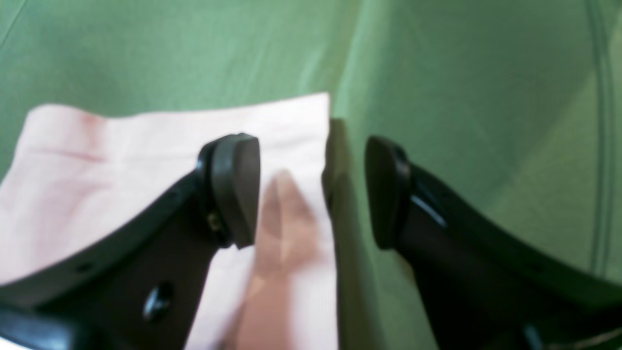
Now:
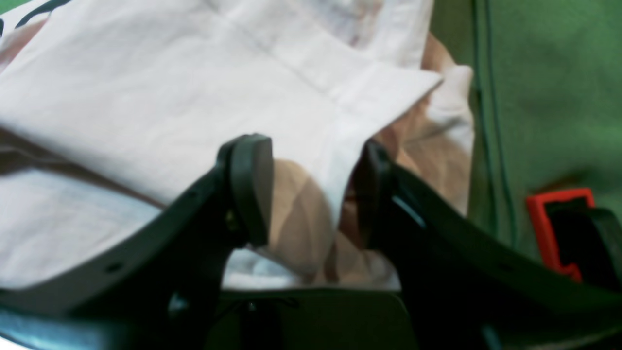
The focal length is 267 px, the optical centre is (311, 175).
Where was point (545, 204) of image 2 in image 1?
out of view
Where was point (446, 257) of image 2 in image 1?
on the gripper
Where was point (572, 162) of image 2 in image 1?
out of view
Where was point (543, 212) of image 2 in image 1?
out of view
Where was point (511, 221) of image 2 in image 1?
out of view
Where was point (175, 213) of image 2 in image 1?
on the gripper
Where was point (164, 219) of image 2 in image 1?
on the gripper
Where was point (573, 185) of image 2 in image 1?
out of view
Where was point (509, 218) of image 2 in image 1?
out of view
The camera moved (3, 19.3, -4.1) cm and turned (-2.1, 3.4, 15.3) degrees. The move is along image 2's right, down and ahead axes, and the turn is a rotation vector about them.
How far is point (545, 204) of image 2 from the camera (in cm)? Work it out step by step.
Match in image 1: out of view, so can't triangulate
Depth ≈ 12.5 cm
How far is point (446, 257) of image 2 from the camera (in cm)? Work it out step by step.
Match in image 1: it moves with the camera, so can't triangulate
Depth ≈ 6.2 cm
